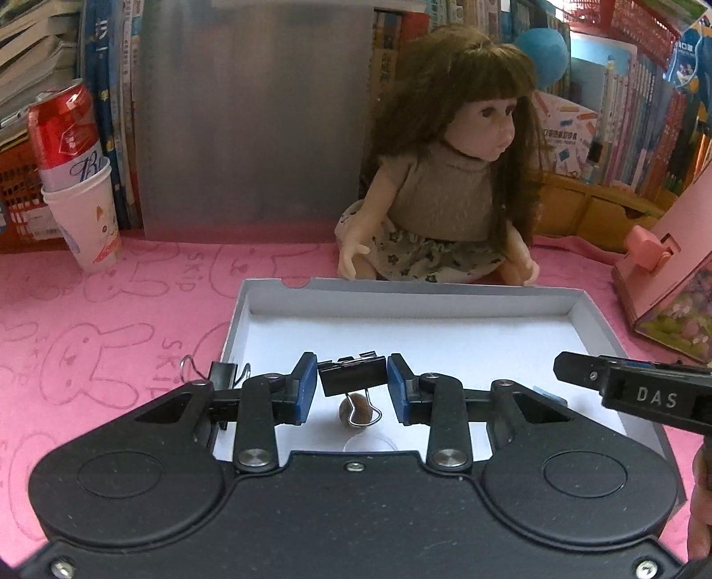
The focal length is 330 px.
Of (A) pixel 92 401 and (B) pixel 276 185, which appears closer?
(A) pixel 92 401

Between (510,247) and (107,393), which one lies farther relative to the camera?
(510,247)

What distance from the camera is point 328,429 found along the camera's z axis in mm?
182

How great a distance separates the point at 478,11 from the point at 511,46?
0.16 meters

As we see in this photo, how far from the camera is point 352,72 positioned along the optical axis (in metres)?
0.27

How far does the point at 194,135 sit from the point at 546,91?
39.1 cm

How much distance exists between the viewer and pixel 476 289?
25.3cm

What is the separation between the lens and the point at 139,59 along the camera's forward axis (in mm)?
213

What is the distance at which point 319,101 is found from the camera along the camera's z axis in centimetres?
28.2

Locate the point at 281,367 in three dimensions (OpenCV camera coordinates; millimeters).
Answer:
(-48, 57, 210)

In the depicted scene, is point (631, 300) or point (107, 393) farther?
point (631, 300)

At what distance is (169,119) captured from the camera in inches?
10.26

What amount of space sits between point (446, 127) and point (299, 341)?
192 millimetres

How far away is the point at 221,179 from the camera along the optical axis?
30.5cm

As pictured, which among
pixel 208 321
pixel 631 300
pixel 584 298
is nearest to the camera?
pixel 208 321

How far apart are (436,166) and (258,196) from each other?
177mm

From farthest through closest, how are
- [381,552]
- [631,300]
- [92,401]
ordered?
[631,300], [92,401], [381,552]

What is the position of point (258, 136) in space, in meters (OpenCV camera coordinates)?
(-0.093, -0.139, 0.291)

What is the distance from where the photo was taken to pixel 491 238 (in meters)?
0.29

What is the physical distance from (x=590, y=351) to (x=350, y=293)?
0.742 ft

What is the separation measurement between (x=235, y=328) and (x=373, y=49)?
0.27 m

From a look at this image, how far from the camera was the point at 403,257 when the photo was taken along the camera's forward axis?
1.006ft

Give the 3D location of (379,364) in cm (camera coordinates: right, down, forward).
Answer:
(1.2, 3.9, 15.1)
